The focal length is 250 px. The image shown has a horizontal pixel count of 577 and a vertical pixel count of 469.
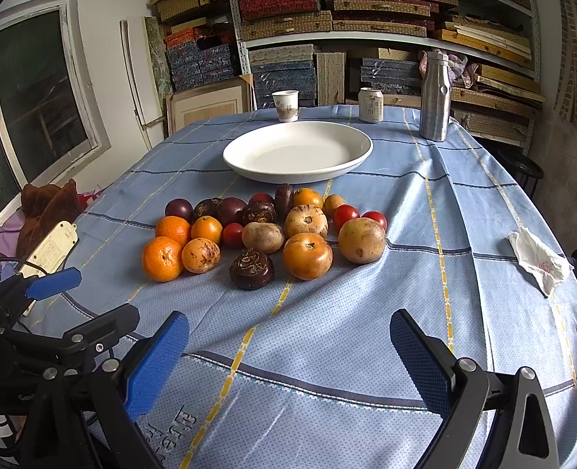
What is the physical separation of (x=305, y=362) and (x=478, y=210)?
309 mm

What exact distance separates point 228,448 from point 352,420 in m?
0.080

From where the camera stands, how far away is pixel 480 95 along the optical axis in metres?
0.905

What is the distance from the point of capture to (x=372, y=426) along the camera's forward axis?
0.116m

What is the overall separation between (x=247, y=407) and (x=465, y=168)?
486mm

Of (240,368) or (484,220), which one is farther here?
(484,220)

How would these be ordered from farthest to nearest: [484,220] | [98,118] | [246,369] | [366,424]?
[98,118], [484,220], [246,369], [366,424]

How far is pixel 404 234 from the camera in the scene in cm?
26.2

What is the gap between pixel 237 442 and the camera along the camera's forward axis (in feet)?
0.368

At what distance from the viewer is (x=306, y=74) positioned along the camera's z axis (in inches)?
50.11

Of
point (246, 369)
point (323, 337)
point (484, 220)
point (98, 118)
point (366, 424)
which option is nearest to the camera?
point (366, 424)

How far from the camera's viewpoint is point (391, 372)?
14.6 cm

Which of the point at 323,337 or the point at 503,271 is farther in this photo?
the point at 503,271

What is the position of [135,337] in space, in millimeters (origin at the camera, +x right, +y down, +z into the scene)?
(-137, 91, 179)

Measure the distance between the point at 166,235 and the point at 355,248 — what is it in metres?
0.200

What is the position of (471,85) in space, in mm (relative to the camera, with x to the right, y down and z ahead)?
(996, -833, 912)

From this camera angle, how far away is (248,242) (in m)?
0.244

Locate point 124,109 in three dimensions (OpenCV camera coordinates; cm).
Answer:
(-102.9, -79.7, 117.9)

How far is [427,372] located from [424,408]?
9.3 cm

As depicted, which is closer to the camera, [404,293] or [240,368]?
[240,368]

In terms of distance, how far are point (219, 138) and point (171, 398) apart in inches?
23.62

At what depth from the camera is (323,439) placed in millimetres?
112

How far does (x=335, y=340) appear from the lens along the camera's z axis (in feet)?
0.569
